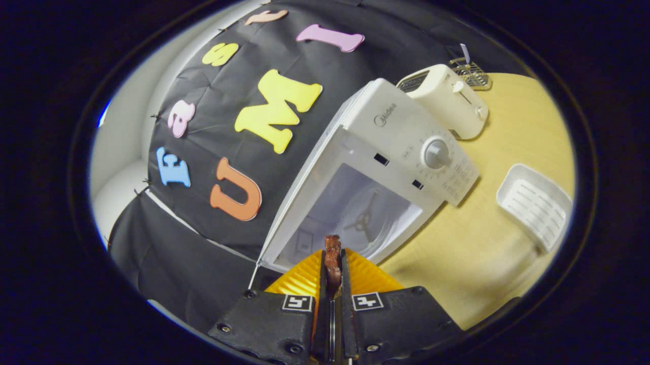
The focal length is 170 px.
### How far back from the lens is the food located at (332, 258), in meters? Just the number.
0.115

### How much greater is the camera distance to pixel (404, 91) than to the microwave oven located at (376, 172), in meters? Just the number.
0.091

### Of pixel (259, 156) and pixel (349, 87), which sits deeper in the scene?
pixel (259, 156)

### What is the depth value of pixel (217, 148), in meters? Just the number.
0.668

